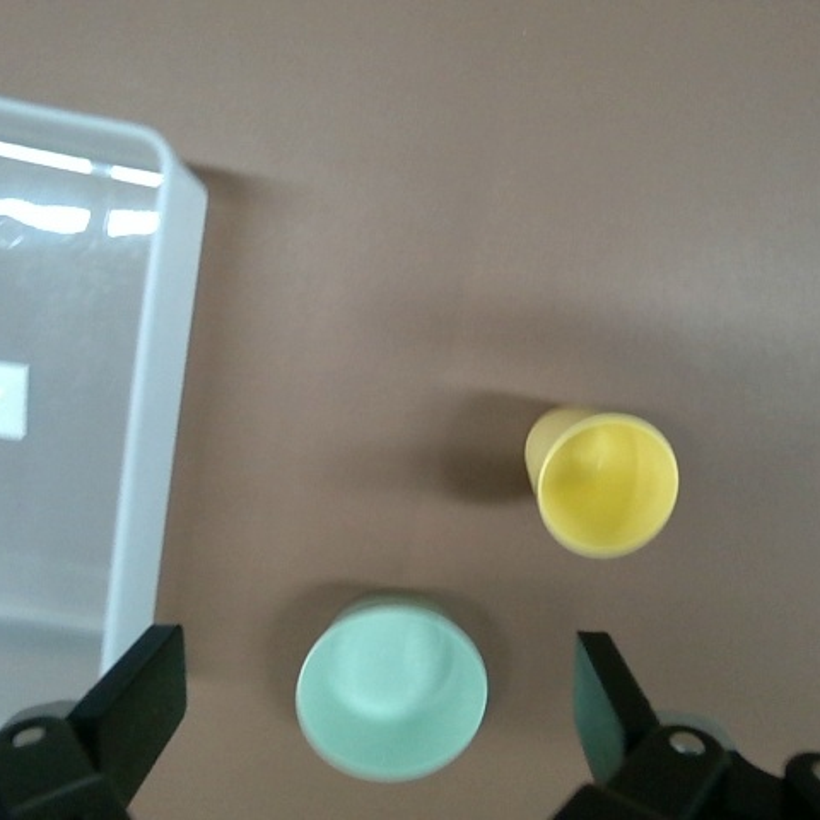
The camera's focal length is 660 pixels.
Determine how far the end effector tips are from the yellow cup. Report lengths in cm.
28
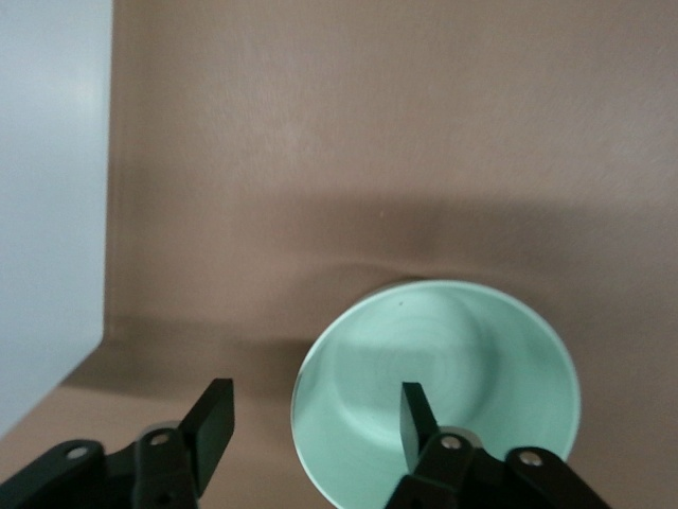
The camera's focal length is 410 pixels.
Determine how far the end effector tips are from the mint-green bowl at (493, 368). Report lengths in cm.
10
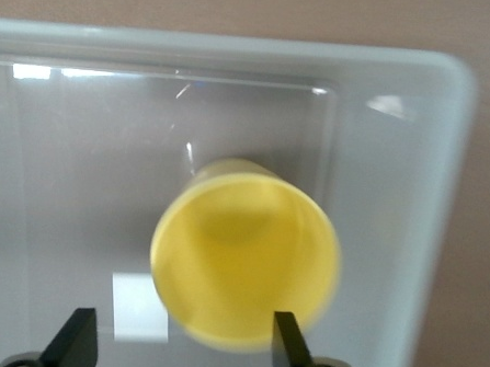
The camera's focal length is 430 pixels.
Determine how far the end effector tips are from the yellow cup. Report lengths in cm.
9
